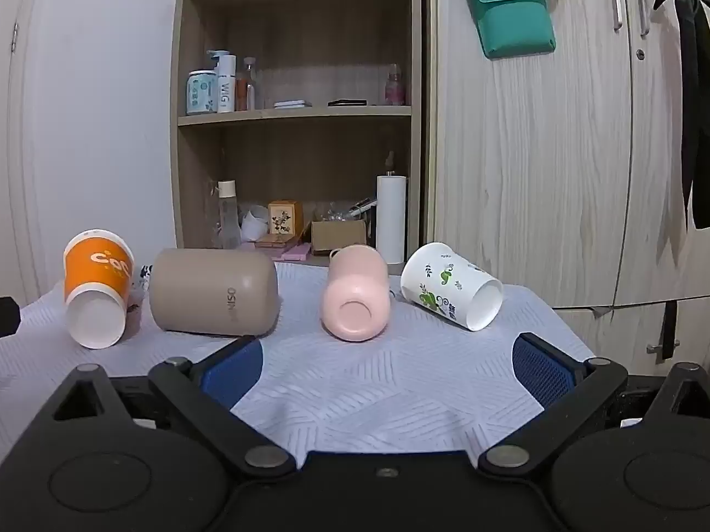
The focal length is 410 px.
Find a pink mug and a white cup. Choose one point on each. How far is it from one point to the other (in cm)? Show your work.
Pink mug: pixel (355, 301), depth ≈ 32.3 cm
White cup: pixel (451, 287), depth ≈ 35.9 cm
Offset in the image plane ≈ 8.3 cm
Depth offset = 35.9 − 32.3 = 3.6 cm
Total distance = √(offset in the image plane² + depth offset²) = √(8.3² + 3.6²) = 9.0 cm
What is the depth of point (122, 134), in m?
1.023
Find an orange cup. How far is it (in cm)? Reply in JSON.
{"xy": [98, 290], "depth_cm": 27.6}
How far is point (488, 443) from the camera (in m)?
0.209
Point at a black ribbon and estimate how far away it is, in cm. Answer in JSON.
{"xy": [698, 87], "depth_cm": 51.6}
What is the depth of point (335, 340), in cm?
33.5
